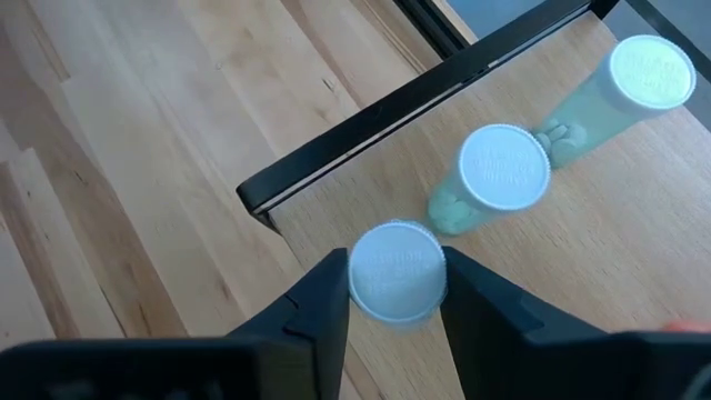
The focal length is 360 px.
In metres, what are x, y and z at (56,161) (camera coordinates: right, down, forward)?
(-0.271, -0.035, 0.315)

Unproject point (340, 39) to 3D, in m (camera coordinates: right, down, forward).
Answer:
(-0.021, -0.157, 0.348)

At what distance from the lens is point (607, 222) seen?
0.532ft

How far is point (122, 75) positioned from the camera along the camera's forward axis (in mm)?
337

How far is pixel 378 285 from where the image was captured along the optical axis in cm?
9.2

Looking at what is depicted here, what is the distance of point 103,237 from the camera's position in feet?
0.986

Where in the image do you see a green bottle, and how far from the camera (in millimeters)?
(397, 272), 92 millimeters

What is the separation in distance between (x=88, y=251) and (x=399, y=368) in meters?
0.288

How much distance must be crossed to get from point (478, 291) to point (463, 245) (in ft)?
0.278

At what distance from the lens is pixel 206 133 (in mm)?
324

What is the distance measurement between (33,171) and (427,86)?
359 millimetres

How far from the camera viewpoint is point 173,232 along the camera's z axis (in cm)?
30.2

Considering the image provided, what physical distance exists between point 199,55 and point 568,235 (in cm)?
34.5

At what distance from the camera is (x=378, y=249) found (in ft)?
0.309

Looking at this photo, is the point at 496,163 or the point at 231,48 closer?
the point at 496,163

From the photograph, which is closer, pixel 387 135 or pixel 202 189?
pixel 387 135

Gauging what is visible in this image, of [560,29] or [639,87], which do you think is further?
[560,29]

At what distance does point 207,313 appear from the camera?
28.7 centimetres
